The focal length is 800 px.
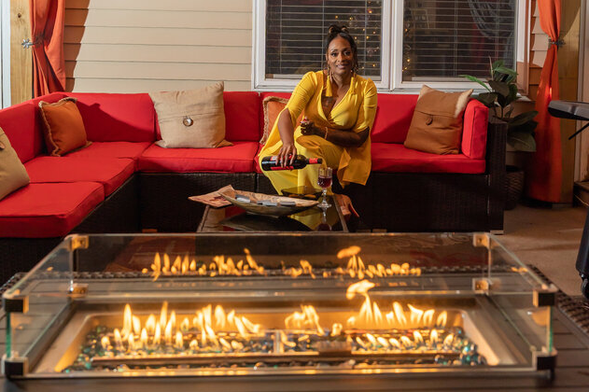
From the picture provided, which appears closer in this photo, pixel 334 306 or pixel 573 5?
pixel 334 306

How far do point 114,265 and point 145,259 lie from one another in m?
0.07

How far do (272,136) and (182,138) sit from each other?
730 mm

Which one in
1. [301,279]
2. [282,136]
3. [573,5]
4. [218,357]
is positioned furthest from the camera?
[573,5]

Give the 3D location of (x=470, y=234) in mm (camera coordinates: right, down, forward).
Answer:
(393, 86, 1785)

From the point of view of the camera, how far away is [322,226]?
3243 millimetres

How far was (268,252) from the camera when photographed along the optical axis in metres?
1.75

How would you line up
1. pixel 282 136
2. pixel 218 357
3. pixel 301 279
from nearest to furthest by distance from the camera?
1. pixel 218 357
2. pixel 301 279
3. pixel 282 136

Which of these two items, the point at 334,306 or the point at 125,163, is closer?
the point at 334,306

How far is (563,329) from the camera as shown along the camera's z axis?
5.03ft

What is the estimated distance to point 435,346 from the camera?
143 cm

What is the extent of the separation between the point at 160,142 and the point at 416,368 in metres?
4.28

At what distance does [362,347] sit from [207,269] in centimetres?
44

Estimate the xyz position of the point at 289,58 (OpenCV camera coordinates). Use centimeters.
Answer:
(-3, -103, 600)

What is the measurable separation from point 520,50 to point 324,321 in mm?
4951

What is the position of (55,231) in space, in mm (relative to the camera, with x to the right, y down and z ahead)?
(-977, 143, 3319)

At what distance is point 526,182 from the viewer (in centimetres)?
595

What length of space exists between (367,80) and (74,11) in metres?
2.33

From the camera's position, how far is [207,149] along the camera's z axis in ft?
17.2

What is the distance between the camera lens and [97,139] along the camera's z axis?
18.2 ft

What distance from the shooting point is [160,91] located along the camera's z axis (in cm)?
566

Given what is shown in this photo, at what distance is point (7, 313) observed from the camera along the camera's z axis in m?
1.33

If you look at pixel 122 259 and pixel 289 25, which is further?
pixel 289 25
